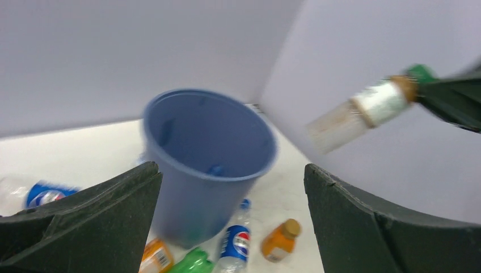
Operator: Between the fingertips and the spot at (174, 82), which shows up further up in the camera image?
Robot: the spot at (174, 82)
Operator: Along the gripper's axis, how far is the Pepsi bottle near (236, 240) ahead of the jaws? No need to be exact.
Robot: about 0.08 m
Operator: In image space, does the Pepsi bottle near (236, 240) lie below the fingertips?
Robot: yes
